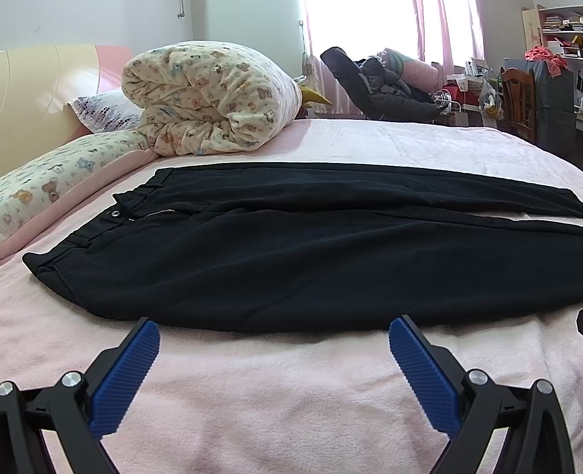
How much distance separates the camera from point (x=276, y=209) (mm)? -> It's roughly 354 mm from the lens.
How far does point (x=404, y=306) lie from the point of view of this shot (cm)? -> Around 19.1 cm.
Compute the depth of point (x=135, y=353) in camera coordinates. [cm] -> That's 8.3 cm.
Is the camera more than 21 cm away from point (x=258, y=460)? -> no
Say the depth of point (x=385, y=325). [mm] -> 180 mm or so.
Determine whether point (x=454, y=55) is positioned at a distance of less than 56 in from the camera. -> no
